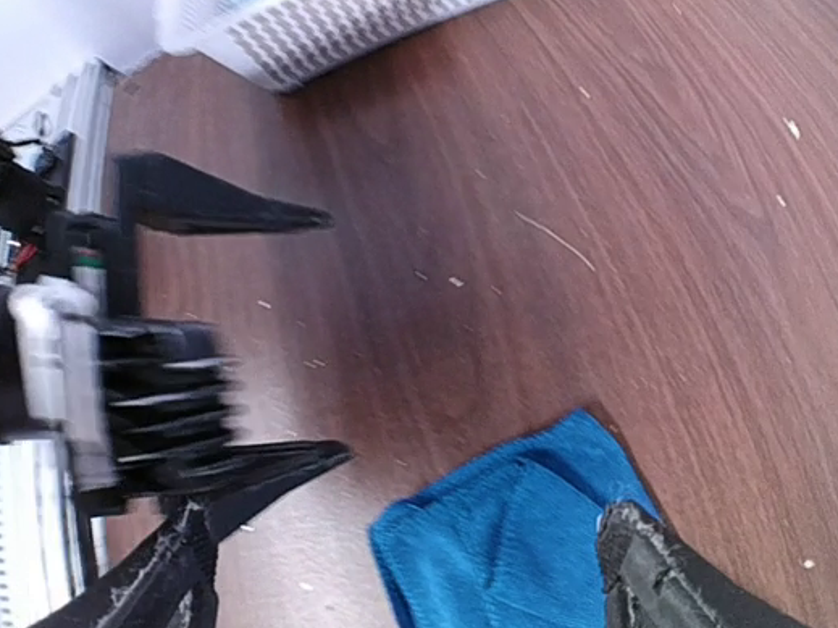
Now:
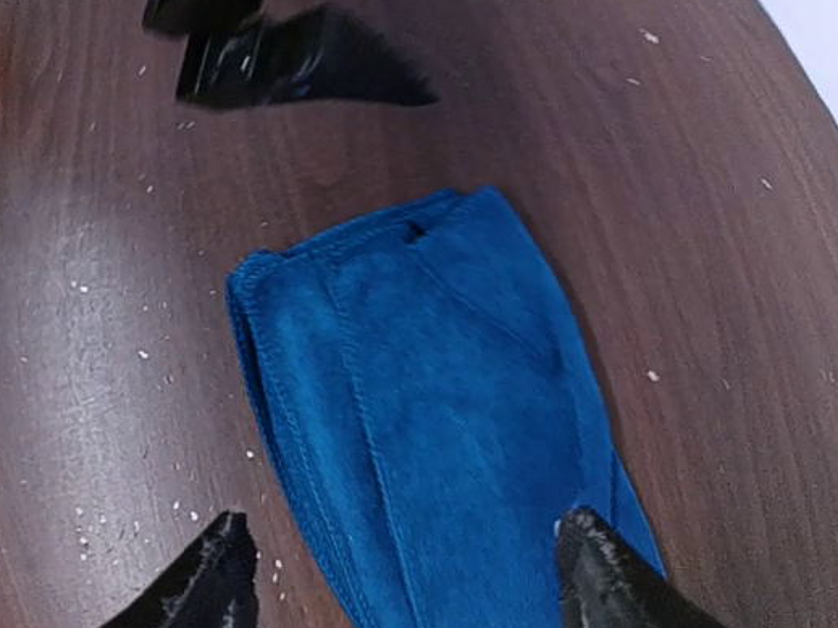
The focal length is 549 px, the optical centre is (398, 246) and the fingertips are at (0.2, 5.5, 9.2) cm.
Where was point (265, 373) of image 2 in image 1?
[413, 612]
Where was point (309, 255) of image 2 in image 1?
[441, 504]
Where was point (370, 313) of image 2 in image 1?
[504, 554]
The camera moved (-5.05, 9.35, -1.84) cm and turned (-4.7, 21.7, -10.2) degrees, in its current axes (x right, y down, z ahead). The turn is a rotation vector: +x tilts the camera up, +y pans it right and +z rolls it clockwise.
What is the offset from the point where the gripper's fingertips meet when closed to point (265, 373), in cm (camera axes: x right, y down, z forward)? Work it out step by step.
In image 1: (413, 612)
Lens distortion: too large to triangulate
Depth ≈ 24.6 cm
Right of the camera ≈ -6.2 cm
Down from the camera ≈ 5.9 cm
From the fingertips = (right, down, depth) - fingertips = (-6.2, 5.9, 24.6) - (0.2, 5.5, 9.2) = (-6.4, 0.4, 15.4) cm
Between the fingers? no
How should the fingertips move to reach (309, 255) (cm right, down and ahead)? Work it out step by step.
In image 1: (441, 504)
Lens distortion: too large to triangulate
Depth ≈ 26.1 cm
Right of the camera = (x - centre x) · depth / focal length = (309 - 398) · 26.1 / 549 = -4.2 cm
Down from the camera = (y - centre y) · depth / focal length = (255 - 246) · 26.1 / 549 = 0.4 cm
From the fingertips = (right, down, depth) - fingertips = (-4.2, 0.4, 26.1) - (0.2, 5.5, 9.2) = (-4.4, -5.1, 16.9) cm
Between the fingers? no
